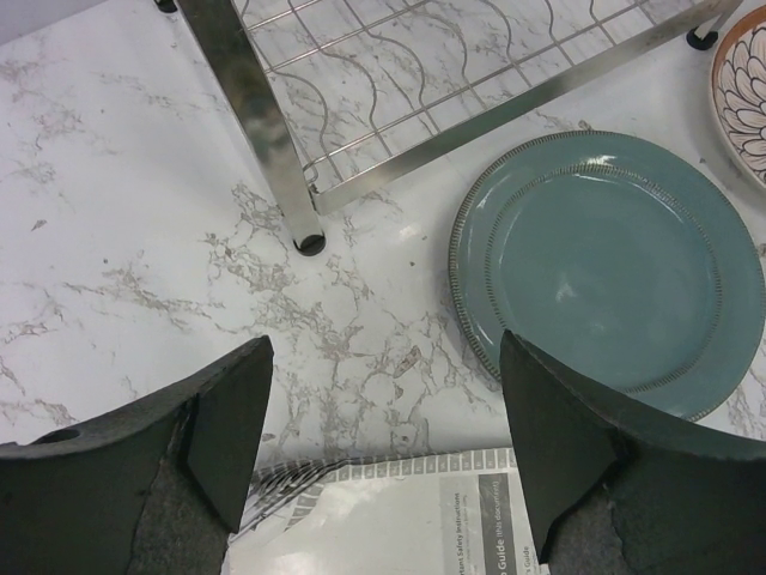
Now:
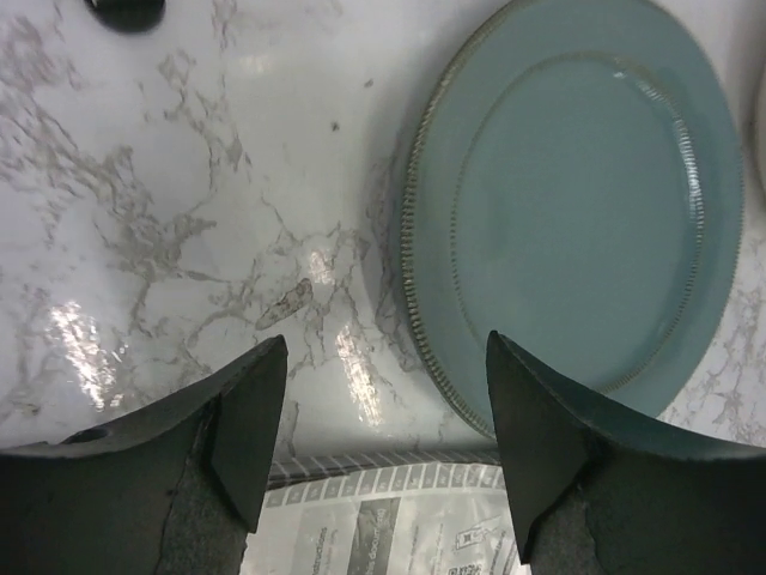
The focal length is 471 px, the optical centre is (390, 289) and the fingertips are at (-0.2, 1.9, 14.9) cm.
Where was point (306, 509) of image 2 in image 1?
[441, 478]
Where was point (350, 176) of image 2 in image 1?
[426, 286]
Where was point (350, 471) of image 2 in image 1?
[463, 451]
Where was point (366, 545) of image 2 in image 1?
[491, 509]
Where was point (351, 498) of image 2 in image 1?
[470, 472]
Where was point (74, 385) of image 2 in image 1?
[311, 418]
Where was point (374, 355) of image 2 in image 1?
[467, 383]
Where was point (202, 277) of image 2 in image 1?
[361, 355]
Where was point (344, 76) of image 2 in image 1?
[410, 238]
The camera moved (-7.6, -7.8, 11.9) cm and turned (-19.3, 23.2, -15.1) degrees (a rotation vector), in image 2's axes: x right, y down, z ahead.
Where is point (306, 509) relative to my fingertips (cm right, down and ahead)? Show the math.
Same point in image 1: (441, 478)
Lens distortion: small
With the camera's turn undone = (441, 478) rotated by (19.3, -23.2, 15.1) degrees = (219, 296)
Parallax in y = 296 - 509 = -213 px
Pixels from centre = 296 - 289 = 7 px
Depth = (focal length · move down - pixels from centre · move ahead) / parallax = (471 · (-7.8) - 7 · 11.9) / (-213) = (-3673.8 - 83.3) / (-213) = -3757.1 / (-213) = 17.6 cm
Right of the camera = (x - centre x) · depth / focal length = (306 - 390) · 17.6 / 471 = -3.1 cm
Down from the camera = (y - centre y) · depth / focal length = (509 - 289) · 17.6 / 471 = 8.2 cm
From the fingertips = (right, down, depth) - fingertips = (-3.1, 8.2, 17.6) - (-0.2, 1.9, 14.9) = (-2.9, 6.3, 2.7) cm
Between the fingers? no
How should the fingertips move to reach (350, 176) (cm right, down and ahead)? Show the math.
Same point in image 1: (426, 286)
Lens distortion: small
With the camera's turn undone = (426, 286) rotated by (19.3, -23.2, 15.1) degrees = (249, 99)
Parallax in x = 249 - 350 = -101 px
Pixels from centre = 249 - 390 = -141 px
Depth = (focal length · move right - pixels from centre · move ahead) / parallax = (471 · (-7.6) - (-141) · 11.9) / (-101) = (-3579.6 - (-1677.9)) / (-101) = -1901.7 / (-101) = 18.8 cm
Right of the camera = (x - centre x) · depth / focal length = (350 - 390) · 18.8 / 471 = -1.6 cm
Down from the camera = (y - centre y) · depth / focal length = (176 - 289) · 18.8 / 471 = -4.5 cm
From the fingertips = (right, down, depth) - fingertips = (-1.6, -4.5, 18.8) - (-0.2, 1.9, 14.9) = (-1.4, -6.4, 3.9) cm
Between the fingers? no
